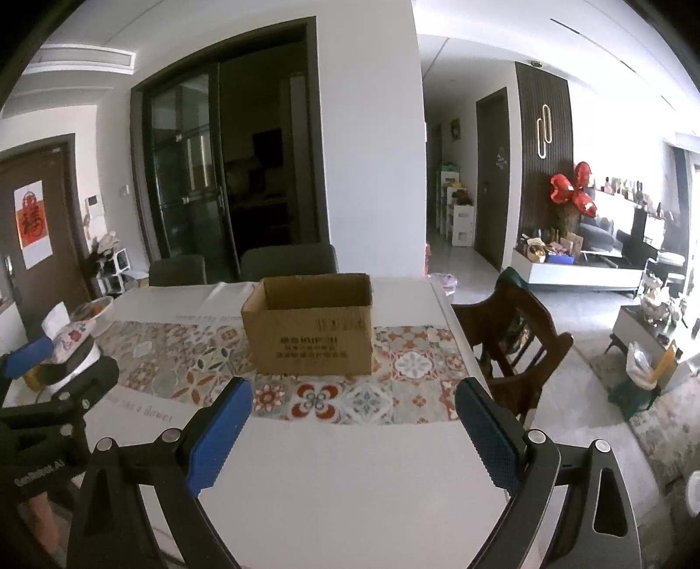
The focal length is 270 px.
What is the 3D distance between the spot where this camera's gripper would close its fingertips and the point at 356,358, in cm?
36.0

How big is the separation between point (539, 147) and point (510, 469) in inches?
109.56

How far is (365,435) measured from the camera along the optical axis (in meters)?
0.38

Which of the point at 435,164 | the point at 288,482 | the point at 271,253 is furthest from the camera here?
the point at 435,164

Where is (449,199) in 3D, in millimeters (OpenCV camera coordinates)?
(1380, -1478, 3566)

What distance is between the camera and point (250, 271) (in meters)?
0.96

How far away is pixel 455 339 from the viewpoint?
0.58m

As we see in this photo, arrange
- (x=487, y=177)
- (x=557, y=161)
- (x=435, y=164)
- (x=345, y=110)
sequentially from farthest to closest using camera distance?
(x=435, y=164), (x=487, y=177), (x=557, y=161), (x=345, y=110)

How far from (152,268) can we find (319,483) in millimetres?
1201

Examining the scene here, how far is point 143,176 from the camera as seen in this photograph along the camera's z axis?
4.834 ft

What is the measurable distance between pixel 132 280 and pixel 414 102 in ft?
8.02

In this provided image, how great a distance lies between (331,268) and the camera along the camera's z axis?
0.95 m

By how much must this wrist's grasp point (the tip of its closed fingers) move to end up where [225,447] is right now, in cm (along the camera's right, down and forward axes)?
(-4.9, 1.8, -4.8)

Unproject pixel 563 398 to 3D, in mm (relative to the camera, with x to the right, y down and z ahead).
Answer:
(1197, 559, 1127)

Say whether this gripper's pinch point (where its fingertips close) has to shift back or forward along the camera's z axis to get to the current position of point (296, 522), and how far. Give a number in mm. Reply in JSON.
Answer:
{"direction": "forward", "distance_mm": 123}

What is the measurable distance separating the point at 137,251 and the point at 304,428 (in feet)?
7.48

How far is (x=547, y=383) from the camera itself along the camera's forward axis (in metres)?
1.26

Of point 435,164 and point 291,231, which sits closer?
point 291,231

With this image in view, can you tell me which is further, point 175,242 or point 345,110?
point 175,242

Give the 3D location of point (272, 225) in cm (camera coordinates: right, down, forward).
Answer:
(-58.2, -53.9, 180.8)

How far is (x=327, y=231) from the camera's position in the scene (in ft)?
5.24

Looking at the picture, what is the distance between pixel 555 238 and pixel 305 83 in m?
2.51

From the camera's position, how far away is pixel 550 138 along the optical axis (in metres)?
1.65

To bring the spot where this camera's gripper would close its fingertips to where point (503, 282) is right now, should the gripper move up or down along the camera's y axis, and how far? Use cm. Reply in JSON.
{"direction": "up", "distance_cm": 9.3}

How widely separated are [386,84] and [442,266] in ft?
7.13

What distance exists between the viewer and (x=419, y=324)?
2.127 feet

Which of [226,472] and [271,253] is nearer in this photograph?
[226,472]
